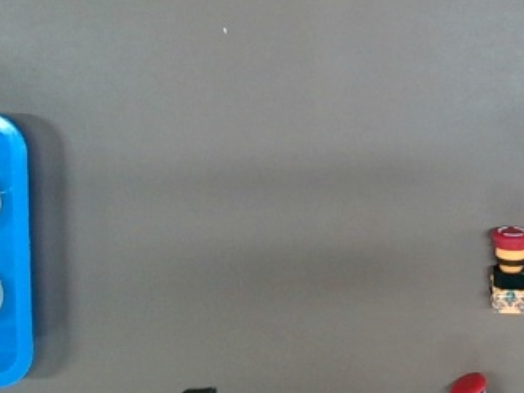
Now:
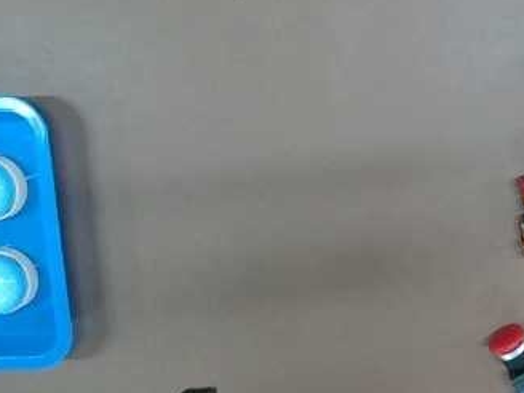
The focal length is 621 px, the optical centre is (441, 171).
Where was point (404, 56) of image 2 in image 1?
[387, 103]
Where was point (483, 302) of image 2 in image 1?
[447, 349]
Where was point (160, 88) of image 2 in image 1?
[143, 115]
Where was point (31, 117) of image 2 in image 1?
[10, 133]
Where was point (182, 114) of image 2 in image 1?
[163, 142]
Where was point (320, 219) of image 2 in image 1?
[292, 256]
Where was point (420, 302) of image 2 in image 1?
[385, 345]
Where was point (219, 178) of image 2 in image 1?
[195, 207]
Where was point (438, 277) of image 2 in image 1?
[405, 321]
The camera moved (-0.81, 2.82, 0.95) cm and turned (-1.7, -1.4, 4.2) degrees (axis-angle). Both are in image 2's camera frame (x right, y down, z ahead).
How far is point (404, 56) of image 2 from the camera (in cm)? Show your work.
Match in image 1: (387, 103)
Lens distortion: small
Corrected for the turn = (387, 103) rotated by (1.7, 1.4, -4.2) degrees = (397, 88)
Disparity in y = 88 − 56 = 32 px
Pixels from centre = 88 − 171 = -83 px
Depth = (focal length × move down − pixels from centre × move ahead) ÷ disparity = (621 × 2.82 − (-83) × 0.95) ÷ 32 = (1751.22 − (-78.85)) ÷ 32 = 1830.07 ÷ 32 = 57.2 cm
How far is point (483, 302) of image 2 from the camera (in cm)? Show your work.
Match in image 1: (447, 349)
Lens distortion: small
Corrected for the turn = (447, 349) rotated by (1.7, 1.4, -4.2) degrees = (474, 328)
Disparity in y = 328 − 302 = 26 px
Pixels from centre = 328 − 171 = 157 px
Depth = (focal length × move down − pixels from centre × move ahead) ÷ disparity = (621 × 2.82 − 157 × 0.95) ÷ 26 = (1751.22 − 149.15) ÷ 26 = 1602.07 ÷ 26 = 61.6 cm
